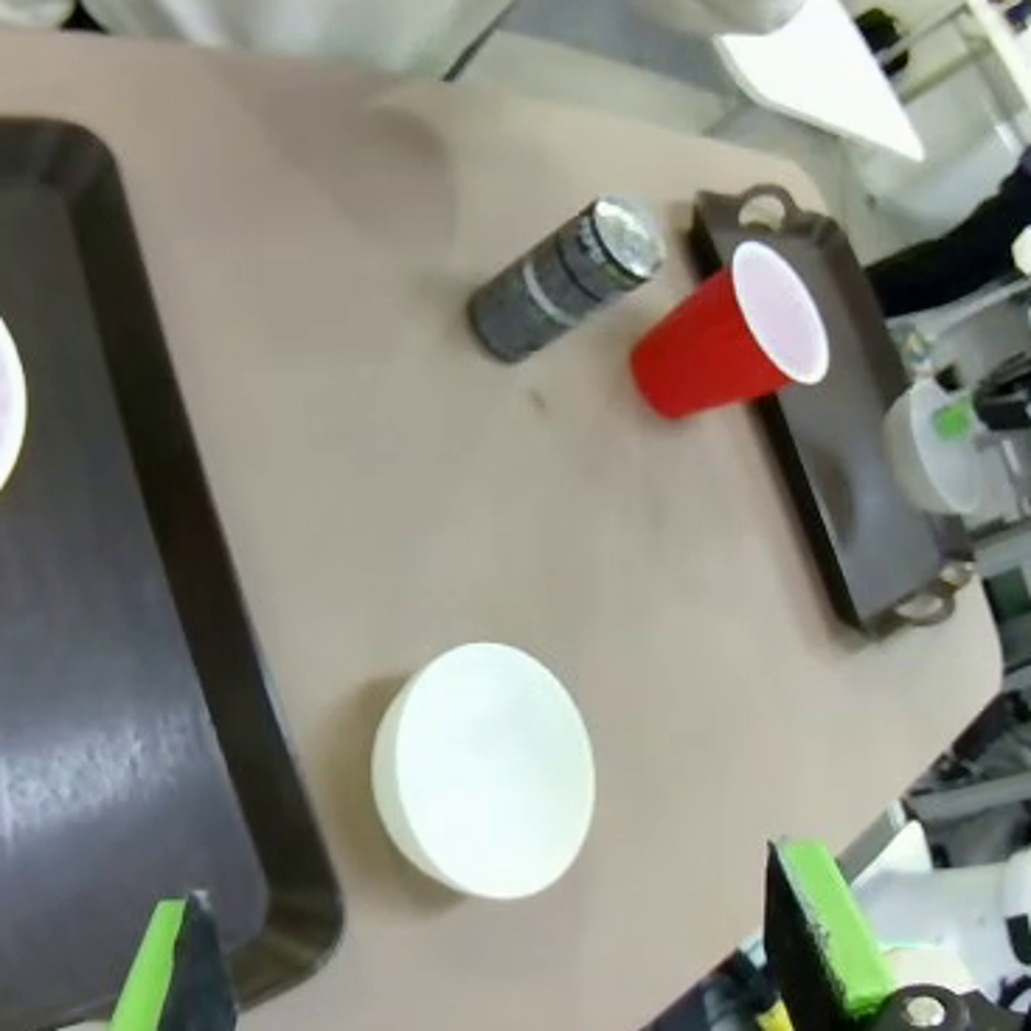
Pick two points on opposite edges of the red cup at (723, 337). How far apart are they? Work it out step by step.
Real size ≈ 8.0 cm
Opposite edges: (687, 300), (774, 391)
Size in pixels = √((774 − 687)² + (391 − 300)²) = 126 px
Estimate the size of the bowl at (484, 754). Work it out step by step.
Real size ≈ 11.0 cm
Opposite edges: (484, 644), (484, 894)
Size in pixels = 894 − 644 = 250 px
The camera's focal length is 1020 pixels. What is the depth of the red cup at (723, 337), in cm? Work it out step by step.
Depth = focal length × real size / size in pixels = 1020 × 8.0 / 126 = 64.8 cm
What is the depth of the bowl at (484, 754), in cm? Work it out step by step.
Depth = focal length × real size / size in pixels = 1020 × 11.0 / 250 = 44.9 cm
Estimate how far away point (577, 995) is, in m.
0.48
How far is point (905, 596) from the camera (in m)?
0.83
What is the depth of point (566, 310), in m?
0.55
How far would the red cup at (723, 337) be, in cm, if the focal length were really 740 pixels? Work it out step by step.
Depth = focal length × real size / size in pixels = 740 × 8.0 / 126 = 47.0 cm
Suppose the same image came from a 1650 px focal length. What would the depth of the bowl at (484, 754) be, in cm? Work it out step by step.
Depth = focal length × real size / size in pixels = 1650 × 11.0 / 250 = 72.6 cm
